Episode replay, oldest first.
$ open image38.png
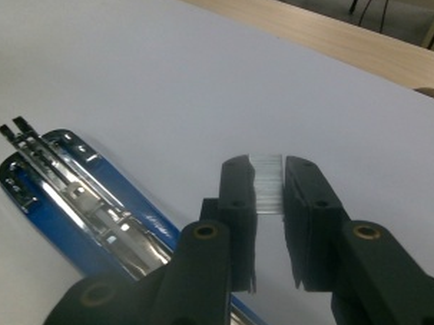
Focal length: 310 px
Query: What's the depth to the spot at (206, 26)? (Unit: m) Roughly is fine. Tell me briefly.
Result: I'd estimate 0.33 metres.
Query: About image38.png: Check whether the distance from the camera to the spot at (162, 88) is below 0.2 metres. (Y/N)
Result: N
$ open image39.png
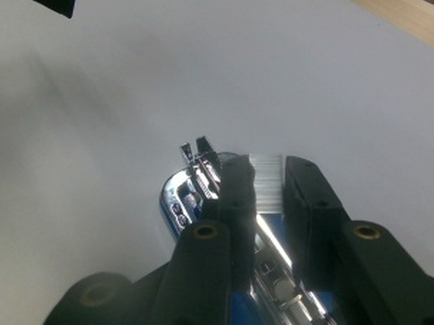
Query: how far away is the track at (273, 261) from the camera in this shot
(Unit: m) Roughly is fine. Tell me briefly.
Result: It's about 0.12 metres away.
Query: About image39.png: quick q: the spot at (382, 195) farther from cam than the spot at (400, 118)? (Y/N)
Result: N
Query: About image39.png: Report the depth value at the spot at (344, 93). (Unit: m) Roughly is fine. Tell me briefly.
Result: Somewhere near 0.23 metres.
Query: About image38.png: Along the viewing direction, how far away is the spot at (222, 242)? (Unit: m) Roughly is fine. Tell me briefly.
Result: Close to 0.07 metres.
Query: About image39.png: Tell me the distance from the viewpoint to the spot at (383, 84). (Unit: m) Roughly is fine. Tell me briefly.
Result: That's 0.23 metres.
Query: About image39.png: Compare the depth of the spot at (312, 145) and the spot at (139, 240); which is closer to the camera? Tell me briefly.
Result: the spot at (139, 240)
